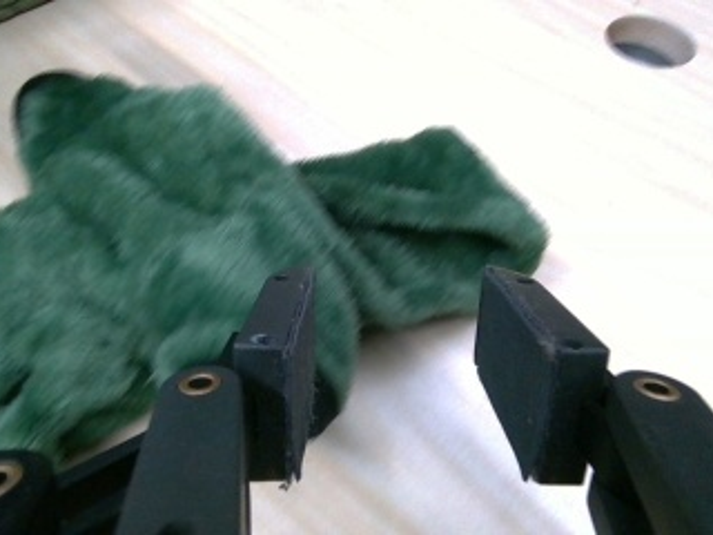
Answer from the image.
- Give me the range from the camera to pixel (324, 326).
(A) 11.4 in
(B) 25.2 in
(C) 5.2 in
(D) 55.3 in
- C
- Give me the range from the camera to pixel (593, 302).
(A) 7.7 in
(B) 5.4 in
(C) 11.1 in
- A
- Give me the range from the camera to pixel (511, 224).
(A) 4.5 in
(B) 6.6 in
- B
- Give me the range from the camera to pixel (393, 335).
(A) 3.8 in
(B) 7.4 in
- B
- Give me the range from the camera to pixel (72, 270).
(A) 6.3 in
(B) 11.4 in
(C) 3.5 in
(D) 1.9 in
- A
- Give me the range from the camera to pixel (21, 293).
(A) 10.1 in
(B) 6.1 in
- B
